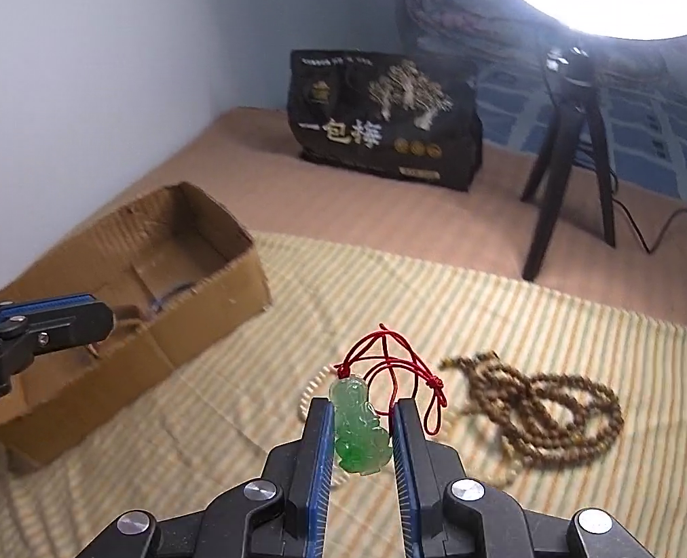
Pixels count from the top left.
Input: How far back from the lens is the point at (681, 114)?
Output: 706 millimeters
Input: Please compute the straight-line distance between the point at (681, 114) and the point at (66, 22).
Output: 1219 millimeters
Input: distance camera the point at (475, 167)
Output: 452 millimeters
